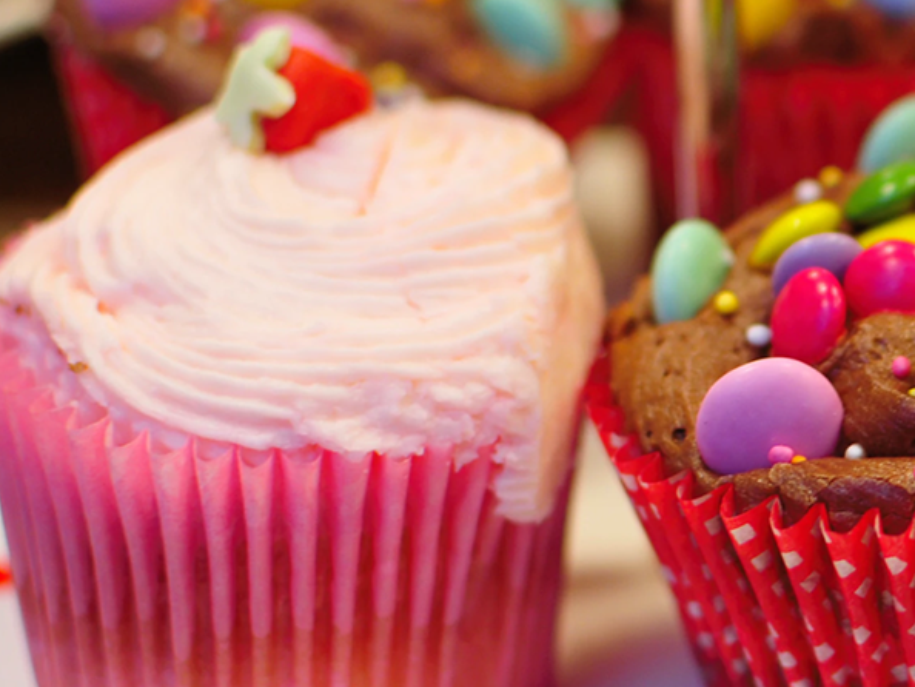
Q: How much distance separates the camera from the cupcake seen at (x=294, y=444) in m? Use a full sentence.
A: The cupcake seen at (x=294, y=444) is at a depth of 0.28 m.
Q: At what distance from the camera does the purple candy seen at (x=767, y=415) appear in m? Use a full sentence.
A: The estimated depth of the purple candy seen at (x=767, y=415) from the camera is 0.28 m.
